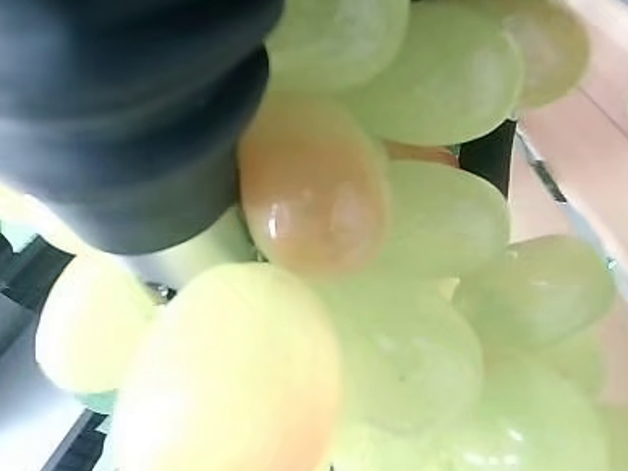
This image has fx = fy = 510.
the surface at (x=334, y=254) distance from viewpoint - 2.7 in
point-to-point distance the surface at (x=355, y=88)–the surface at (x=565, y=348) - 2.3 in
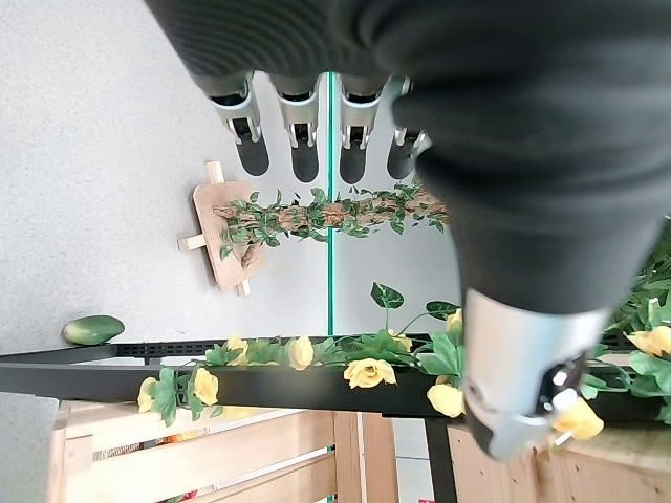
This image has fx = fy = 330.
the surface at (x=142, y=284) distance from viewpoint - 26.7 in
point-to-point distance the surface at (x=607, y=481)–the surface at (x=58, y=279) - 28.1 in
